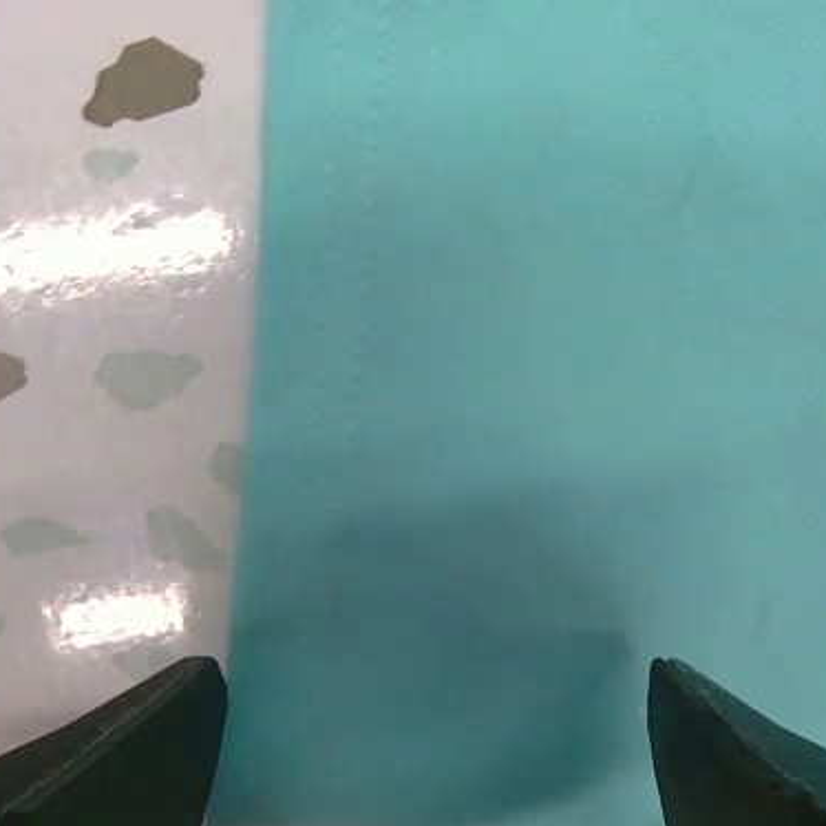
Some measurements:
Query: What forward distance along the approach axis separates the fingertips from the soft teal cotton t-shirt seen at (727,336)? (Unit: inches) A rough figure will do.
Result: 2 inches.
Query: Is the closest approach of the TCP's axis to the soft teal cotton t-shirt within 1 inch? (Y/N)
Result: N.
